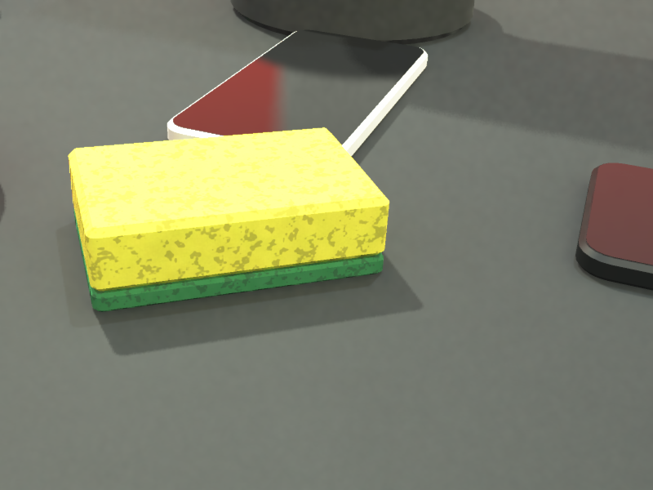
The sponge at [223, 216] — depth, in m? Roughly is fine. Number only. 0.24
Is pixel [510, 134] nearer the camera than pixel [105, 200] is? no
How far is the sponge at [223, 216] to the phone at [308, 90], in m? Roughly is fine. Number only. 0.15
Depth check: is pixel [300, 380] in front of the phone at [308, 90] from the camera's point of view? yes
